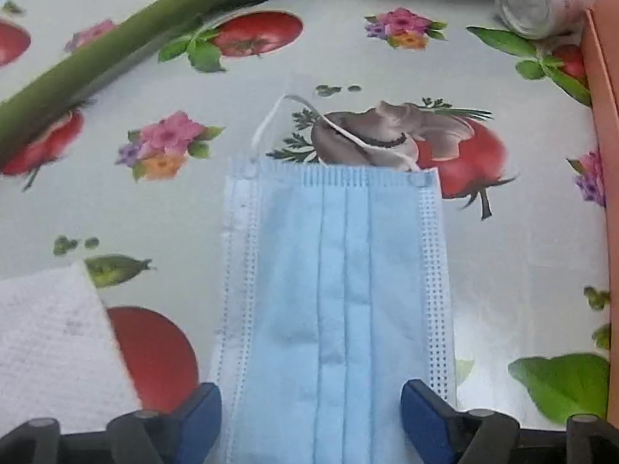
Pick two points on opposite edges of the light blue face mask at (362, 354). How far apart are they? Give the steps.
True span ≈ 9.2 cm
Endpoints: (215, 341), (453, 362)
Span in pixels = √((453 − 215)² + (362 − 341)²) = 239 px
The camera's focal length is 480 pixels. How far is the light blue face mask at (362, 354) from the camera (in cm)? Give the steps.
Depth = focal length × true span ÷ span in pixels = 480 × 9.2 ÷ 239 = 18.5 cm
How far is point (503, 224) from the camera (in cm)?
20.9
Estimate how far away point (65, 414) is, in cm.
16.4
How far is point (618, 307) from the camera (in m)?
0.170
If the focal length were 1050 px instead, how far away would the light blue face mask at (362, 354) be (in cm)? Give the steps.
Depth = focal length × true span ÷ span in pixels = 1050 × 9.2 ÷ 239 = 40.4 cm
